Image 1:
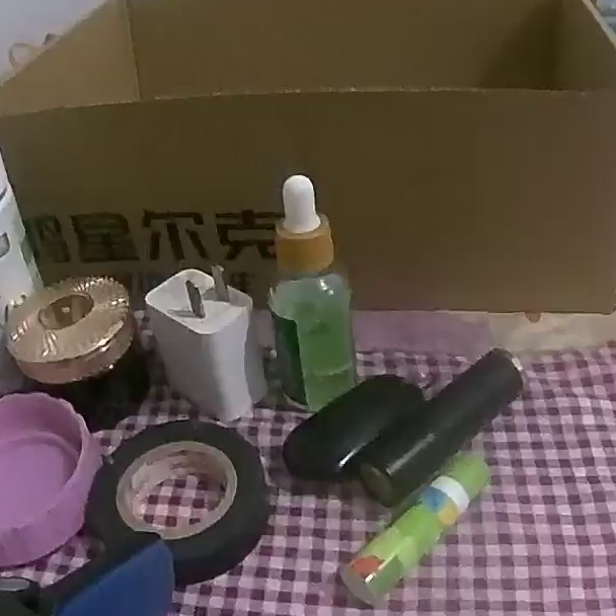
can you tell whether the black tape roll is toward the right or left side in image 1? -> Left
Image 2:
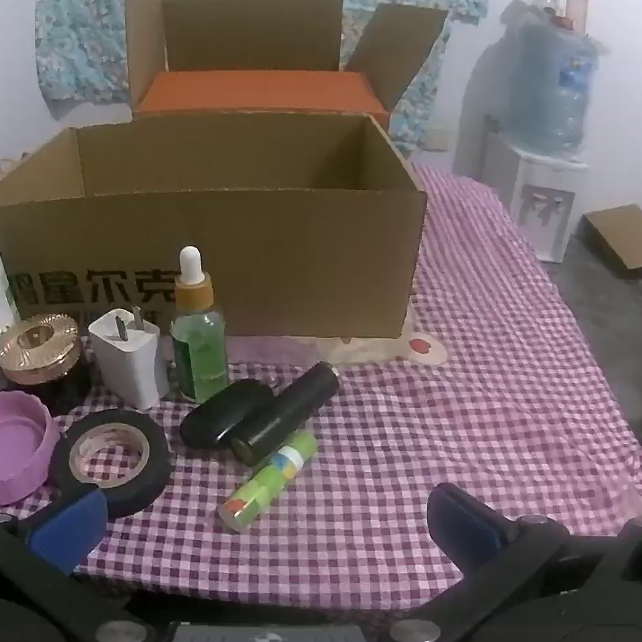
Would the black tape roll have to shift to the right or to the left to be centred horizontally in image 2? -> Right
